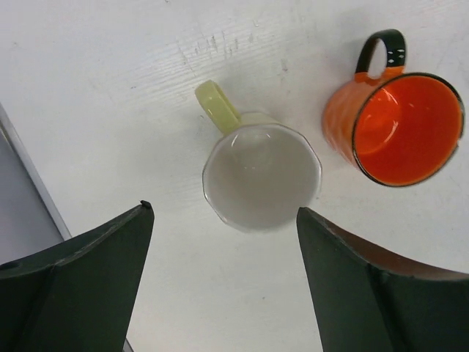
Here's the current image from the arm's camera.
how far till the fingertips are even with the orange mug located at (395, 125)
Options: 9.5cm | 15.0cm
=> 15.0cm
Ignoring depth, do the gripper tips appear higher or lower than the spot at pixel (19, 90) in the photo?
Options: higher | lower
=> lower
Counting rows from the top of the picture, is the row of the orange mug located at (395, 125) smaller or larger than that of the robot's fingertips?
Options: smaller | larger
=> smaller
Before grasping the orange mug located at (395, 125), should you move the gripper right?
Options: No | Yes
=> Yes
